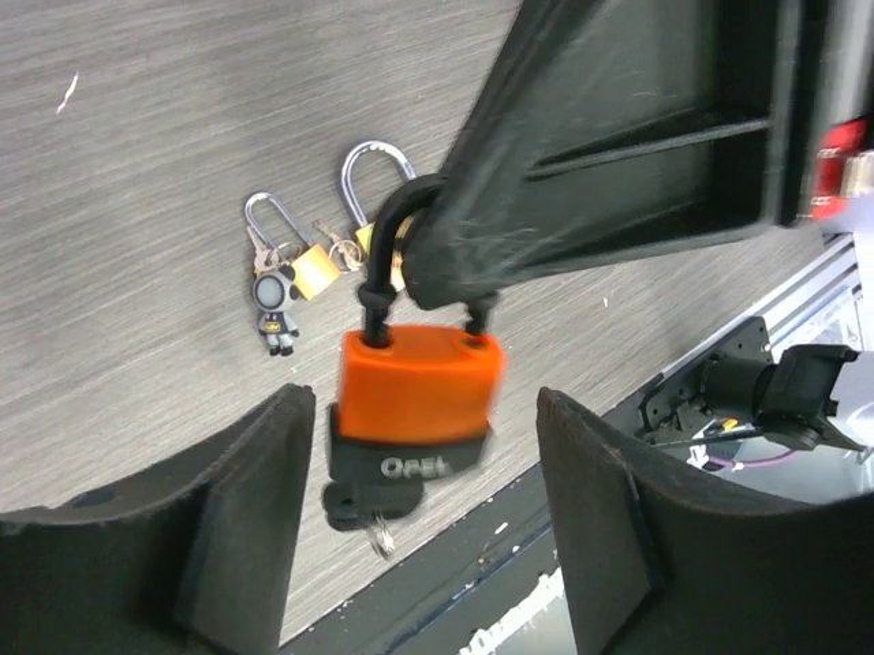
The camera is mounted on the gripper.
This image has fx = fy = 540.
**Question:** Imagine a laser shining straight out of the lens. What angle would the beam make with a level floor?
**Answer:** 62 degrees

